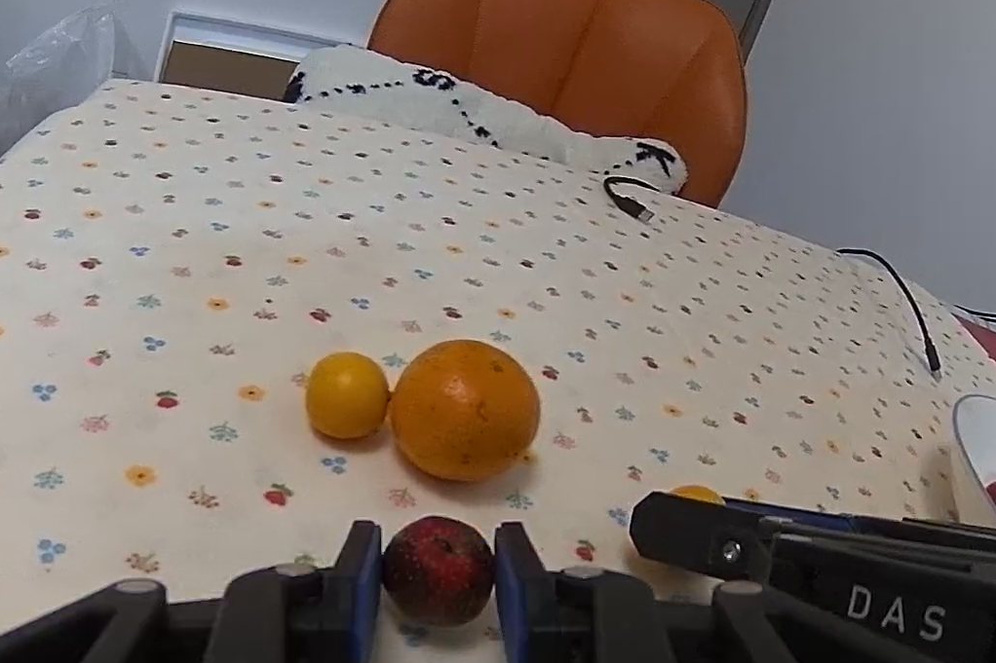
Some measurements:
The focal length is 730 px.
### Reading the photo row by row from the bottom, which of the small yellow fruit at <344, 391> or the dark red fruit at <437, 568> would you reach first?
the dark red fruit

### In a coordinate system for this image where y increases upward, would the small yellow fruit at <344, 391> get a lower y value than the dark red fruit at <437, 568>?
no

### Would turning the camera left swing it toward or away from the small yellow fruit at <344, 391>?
toward

